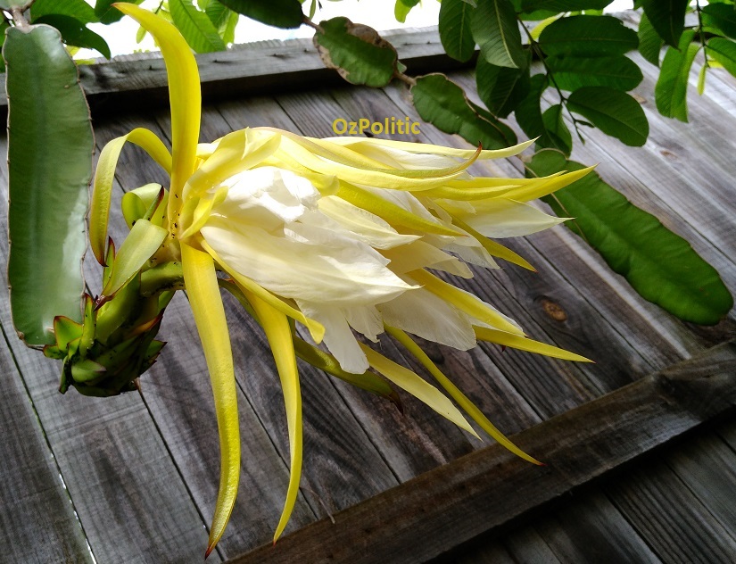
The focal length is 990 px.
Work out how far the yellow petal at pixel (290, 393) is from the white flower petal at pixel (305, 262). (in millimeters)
67 mm
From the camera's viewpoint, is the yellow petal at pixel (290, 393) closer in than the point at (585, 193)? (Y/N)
Y
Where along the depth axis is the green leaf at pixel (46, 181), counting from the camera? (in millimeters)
515 mm
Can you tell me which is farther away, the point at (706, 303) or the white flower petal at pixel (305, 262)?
the point at (706, 303)
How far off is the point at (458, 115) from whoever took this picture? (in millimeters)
750 mm
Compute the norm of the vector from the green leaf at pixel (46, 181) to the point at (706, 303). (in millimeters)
474 mm
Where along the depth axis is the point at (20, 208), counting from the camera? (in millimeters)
502 mm
